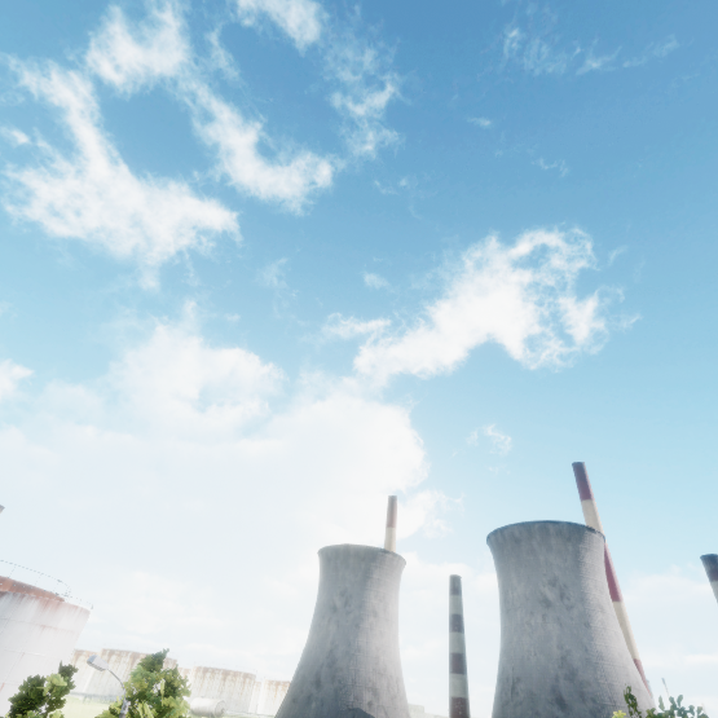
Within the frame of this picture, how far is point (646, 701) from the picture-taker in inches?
2561

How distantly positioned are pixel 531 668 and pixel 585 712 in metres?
9.40

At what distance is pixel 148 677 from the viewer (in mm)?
22691

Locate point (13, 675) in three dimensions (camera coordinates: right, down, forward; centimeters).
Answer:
(-3977, 3700, 4830)

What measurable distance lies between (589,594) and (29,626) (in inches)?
3453

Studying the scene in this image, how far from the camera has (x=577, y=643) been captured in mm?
69611

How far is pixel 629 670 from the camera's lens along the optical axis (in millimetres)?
68073

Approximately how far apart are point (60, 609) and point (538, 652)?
74577mm

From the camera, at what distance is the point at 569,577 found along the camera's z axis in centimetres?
7724

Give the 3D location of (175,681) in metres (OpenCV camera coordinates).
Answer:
(-10.13, 18.07, 22.97)

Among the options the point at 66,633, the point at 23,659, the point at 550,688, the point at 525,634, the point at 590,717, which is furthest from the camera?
the point at 525,634

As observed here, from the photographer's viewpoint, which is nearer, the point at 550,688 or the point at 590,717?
the point at 590,717

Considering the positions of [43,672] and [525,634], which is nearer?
[43,672]

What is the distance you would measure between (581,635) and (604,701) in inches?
362

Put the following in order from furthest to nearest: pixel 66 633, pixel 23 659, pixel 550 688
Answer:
pixel 550 688 → pixel 66 633 → pixel 23 659

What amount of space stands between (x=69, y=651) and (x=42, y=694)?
112ft

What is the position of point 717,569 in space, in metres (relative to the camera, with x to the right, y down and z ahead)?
(64.40, 38.27, 71.73)

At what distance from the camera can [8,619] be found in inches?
1992

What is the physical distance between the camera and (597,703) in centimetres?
6273

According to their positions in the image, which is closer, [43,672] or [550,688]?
[43,672]

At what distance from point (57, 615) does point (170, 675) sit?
1730 inches

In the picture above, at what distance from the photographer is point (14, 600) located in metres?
51.8

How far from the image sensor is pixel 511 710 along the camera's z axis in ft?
223
